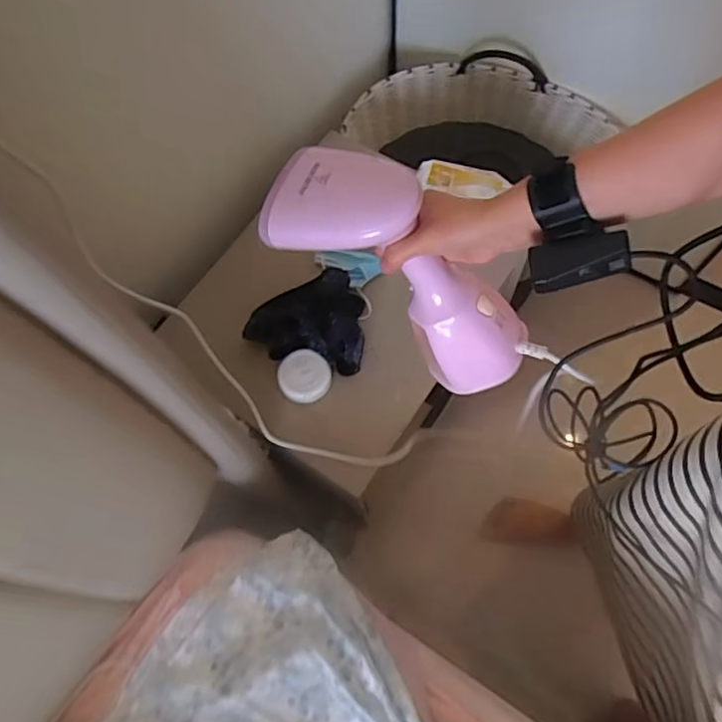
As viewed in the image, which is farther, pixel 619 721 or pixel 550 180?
pixel 619 721

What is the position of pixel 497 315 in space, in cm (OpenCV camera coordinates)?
(13.6, -4.6, 58.2)

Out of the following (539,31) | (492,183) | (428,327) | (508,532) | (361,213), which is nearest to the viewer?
(361,213)

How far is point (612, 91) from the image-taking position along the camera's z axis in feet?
3.63

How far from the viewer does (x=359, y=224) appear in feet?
1.61

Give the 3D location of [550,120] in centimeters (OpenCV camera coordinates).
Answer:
(36.8, -46.8, 113.5)

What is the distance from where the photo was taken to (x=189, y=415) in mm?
565

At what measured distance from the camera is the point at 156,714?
60.0cm

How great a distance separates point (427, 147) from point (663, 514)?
878 millimetres

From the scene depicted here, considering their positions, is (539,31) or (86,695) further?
(539,31)

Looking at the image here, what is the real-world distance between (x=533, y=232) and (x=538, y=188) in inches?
1.44

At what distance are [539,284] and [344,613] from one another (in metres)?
0.40

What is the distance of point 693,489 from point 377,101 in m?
0.90

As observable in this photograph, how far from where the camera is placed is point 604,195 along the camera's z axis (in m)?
0.43

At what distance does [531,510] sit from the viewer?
1.18 meters

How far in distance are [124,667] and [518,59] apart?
3.721ft

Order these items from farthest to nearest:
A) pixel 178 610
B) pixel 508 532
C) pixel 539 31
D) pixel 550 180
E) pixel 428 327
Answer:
pixel 508 532 > pixel 539 31 > pixel 178 610 > pixel 428 327 > pixel 550 180

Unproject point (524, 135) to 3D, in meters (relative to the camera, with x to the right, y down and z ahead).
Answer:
(0.336, -0.465, 1.201)

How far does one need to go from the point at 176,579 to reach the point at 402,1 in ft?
3.57

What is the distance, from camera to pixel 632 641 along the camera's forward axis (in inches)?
33.45

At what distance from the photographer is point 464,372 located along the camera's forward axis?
610 mm

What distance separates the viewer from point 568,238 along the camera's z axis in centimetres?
43.6

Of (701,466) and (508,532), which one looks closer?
(701,466)
